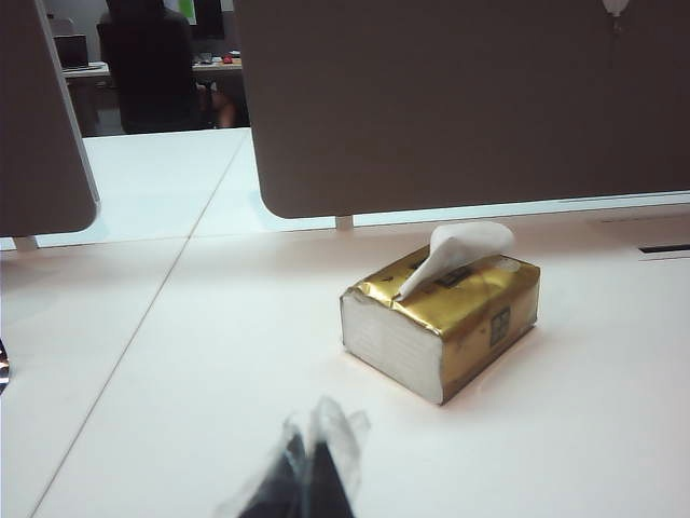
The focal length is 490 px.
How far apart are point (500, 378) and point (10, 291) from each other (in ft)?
1.643

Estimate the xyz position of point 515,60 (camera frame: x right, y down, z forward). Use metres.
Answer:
(0.181, -0.223, 0.551)

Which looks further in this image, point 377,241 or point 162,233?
point 162,233

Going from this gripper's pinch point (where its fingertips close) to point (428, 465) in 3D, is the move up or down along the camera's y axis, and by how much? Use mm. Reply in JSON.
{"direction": "down", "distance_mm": 85}

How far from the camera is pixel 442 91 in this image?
0.558 meters

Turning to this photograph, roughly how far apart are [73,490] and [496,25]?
559mm

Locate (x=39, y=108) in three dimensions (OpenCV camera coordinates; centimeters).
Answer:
(-34.3, -16.5, 53.5)

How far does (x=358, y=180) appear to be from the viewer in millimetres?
597

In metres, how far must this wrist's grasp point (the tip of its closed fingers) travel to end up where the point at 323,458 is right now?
0.225

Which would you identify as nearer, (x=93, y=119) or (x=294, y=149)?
(x=294, y=149)

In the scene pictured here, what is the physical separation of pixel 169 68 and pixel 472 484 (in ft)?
8.103

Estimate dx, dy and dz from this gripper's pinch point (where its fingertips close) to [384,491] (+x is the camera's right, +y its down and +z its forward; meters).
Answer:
(0.026, 0.094, 0.185)

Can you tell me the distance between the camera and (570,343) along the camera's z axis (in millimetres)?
397

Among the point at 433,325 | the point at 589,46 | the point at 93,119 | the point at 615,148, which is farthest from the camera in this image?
the point at 93,119

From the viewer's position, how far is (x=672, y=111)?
593 millimetres

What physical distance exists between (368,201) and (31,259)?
0.413 meters

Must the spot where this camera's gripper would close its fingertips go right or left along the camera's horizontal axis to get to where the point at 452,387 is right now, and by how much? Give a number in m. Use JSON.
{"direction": "right", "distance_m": 0.077}

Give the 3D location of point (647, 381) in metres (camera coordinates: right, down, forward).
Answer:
(0.210, 0.087, 0.352)

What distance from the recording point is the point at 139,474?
300 millimetres

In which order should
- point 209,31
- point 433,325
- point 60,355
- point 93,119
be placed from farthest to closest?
point 209,31 > point 93,119 > point 60,355 > point 433,325

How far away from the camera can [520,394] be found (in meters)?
0.345

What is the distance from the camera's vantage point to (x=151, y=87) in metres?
2.320

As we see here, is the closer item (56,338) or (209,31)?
(56,338)

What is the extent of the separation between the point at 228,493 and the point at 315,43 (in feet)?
1.434

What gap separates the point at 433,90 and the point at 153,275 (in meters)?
0.375

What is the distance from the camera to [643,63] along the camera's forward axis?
0.565 metres

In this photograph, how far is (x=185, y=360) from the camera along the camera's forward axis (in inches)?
15.73
